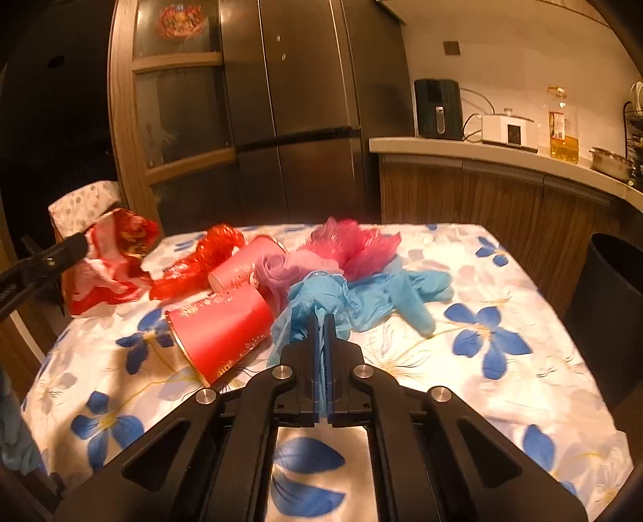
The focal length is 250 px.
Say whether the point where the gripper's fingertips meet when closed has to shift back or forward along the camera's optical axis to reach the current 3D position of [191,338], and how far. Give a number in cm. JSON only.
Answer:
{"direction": "forward", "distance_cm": 3.4}

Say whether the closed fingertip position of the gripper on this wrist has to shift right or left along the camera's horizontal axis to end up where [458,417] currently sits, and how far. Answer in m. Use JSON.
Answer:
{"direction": "right", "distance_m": 0.039}

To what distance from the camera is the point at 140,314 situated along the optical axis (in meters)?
0.26

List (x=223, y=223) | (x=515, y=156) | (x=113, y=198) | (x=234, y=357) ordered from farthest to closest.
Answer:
(x=223, y=223), (x=113, y=198), (x=515, y=156), (x=234, y=357)

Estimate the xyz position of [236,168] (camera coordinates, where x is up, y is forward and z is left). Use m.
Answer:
(0.533, 1.267, 0.470)

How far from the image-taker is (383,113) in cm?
87.2

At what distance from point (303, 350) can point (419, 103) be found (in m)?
1.19

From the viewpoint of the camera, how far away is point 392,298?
23.1cm

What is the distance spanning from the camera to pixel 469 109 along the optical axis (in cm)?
91.4

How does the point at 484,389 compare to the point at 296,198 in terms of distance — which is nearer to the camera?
the point at 484,389

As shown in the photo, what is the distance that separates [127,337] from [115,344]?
2.0 cm

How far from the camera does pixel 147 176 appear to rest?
87.8cm

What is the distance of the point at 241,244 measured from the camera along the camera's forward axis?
29.4 cm

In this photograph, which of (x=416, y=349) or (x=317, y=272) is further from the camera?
(x=416, y=349)

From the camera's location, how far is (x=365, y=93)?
0.75 metres

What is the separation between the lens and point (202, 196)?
116.5 cm

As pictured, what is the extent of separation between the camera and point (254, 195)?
1212 mm

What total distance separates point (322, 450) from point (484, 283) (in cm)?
28.0

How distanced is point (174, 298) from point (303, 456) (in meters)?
0.26

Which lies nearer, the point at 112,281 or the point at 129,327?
the point at 112,281

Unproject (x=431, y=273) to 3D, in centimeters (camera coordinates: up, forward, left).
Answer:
(-1.0, 24.3, -11.7)

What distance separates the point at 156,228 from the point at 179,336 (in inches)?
3.70

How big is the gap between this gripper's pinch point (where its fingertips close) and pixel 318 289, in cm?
2.4

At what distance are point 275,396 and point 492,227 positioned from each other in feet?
2.87

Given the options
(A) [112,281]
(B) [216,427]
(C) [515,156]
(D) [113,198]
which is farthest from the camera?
(D) [113,198]

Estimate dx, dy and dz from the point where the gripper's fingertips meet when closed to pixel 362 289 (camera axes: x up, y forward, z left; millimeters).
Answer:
(10, 115, -41)

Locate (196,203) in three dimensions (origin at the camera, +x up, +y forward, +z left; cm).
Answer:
(31.1, 114.8, 64.3)
